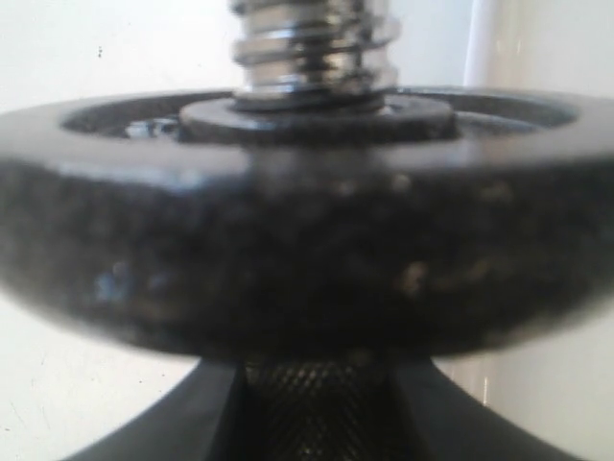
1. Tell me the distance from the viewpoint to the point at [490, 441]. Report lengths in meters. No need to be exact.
0.06
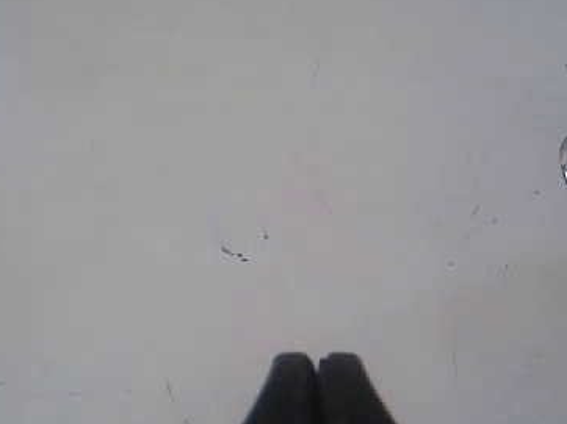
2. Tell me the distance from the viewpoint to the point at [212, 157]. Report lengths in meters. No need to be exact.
0.38
